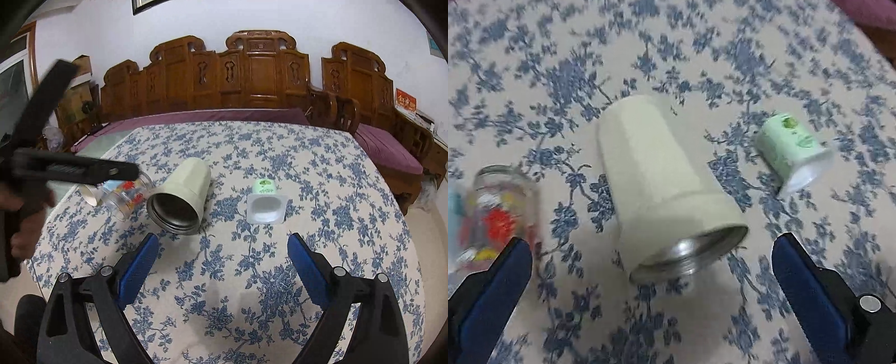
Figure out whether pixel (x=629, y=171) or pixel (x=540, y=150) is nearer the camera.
pixel (x=629, y=171)

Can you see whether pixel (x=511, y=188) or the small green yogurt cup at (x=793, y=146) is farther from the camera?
small green yogurt cup at (x=793, y=146)

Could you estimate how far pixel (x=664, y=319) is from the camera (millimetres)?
238

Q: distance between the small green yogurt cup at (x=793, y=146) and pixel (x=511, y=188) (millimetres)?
241

